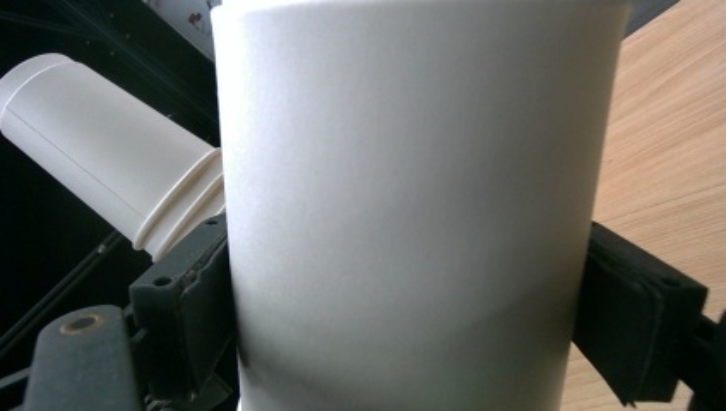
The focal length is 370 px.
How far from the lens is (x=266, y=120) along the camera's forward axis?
5.7cm

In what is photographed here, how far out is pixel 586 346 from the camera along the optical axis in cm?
7.7

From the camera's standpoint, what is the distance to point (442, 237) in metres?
0.055

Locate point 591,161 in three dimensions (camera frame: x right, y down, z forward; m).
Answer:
(0.038, -0.007, 0.061)

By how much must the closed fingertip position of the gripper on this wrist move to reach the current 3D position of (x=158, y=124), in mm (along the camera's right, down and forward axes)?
(-137, -58, 121)

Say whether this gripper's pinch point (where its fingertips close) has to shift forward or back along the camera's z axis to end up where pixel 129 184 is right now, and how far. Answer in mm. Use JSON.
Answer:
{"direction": "forward", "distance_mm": 107}

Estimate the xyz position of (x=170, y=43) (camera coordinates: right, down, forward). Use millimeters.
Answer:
(-819, -689, 1577)

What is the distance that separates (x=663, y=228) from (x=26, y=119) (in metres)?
0.380

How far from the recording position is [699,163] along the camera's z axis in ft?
0.770

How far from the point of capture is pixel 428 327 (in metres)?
0.059

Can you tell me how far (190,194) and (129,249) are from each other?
1.288 meters

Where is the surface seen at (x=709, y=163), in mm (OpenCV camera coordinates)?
(215, -26, 229)

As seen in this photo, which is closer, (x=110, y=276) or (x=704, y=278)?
(x=704, y=278)

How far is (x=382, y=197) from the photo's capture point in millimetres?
54

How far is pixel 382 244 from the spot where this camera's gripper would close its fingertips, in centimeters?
5.7

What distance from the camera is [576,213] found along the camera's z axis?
0.062 metres

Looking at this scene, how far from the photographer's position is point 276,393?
0.072 meters

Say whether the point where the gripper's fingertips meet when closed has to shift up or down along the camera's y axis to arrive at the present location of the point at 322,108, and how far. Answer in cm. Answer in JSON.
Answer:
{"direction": "up", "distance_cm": 2.0}

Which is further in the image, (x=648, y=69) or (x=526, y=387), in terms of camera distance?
(x=648, y=69)

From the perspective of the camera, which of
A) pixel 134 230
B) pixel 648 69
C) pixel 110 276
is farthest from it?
pixel 110 276

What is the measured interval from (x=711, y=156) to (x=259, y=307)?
0.292 m

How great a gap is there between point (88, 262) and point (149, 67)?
0.794m

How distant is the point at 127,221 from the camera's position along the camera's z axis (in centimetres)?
22.7

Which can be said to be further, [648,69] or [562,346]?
[648,69]

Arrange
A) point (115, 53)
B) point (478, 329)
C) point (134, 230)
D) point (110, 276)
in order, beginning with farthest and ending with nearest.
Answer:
point (115, 53) → point (110, 276) → point (134, 230) → point (478, 329)

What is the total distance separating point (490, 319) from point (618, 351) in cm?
3.0
